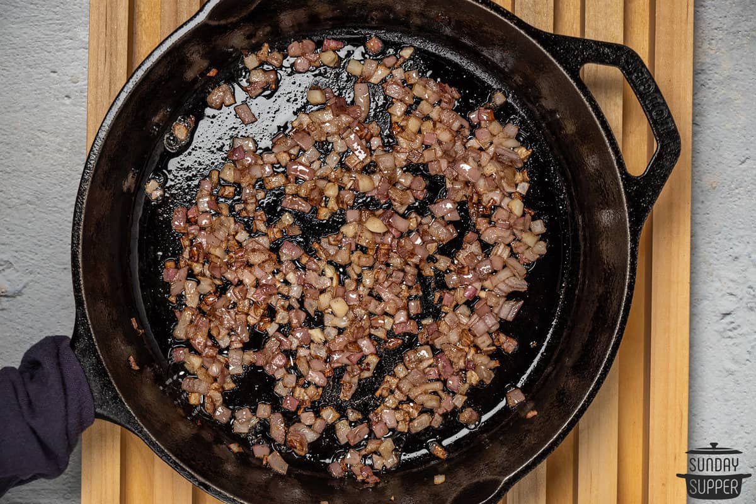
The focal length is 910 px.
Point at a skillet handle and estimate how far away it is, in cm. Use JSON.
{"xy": [649, 103], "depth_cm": 50.7}
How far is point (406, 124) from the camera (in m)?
0.557
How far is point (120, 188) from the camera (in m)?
0.553
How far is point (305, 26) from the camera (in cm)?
56.6
